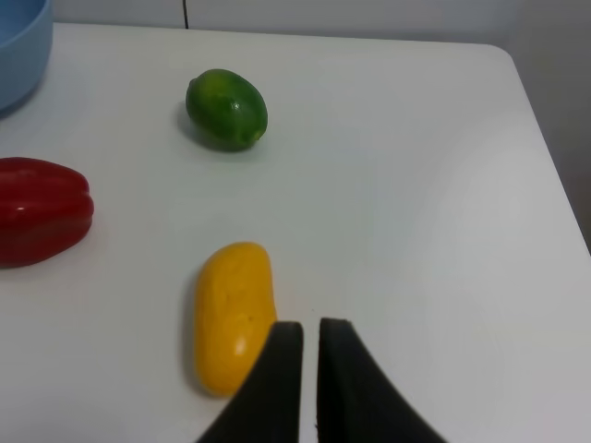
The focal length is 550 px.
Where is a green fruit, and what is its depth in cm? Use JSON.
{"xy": [226, 108], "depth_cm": 50.4}
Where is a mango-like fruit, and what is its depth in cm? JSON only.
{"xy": [235, 305], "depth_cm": 37.9}
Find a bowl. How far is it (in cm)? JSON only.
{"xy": [19, 60], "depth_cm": 51.2}
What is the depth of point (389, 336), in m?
0.426
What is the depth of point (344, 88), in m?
0.626
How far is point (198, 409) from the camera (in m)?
0.382
